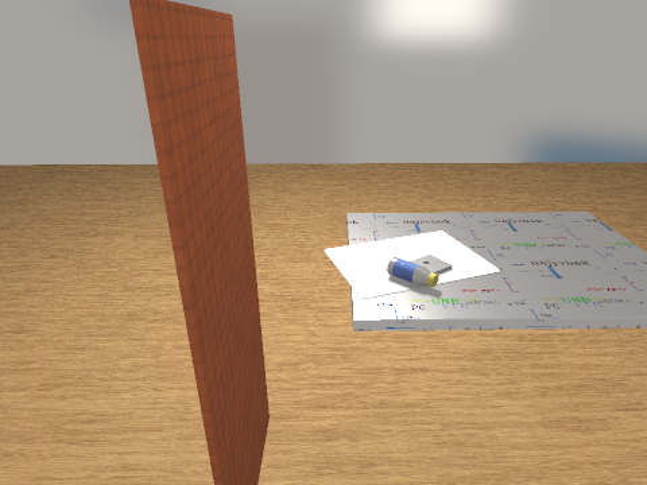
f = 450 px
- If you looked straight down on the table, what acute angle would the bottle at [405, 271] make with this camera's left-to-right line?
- 42 deg.
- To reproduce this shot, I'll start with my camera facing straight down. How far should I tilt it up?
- 65 deg.
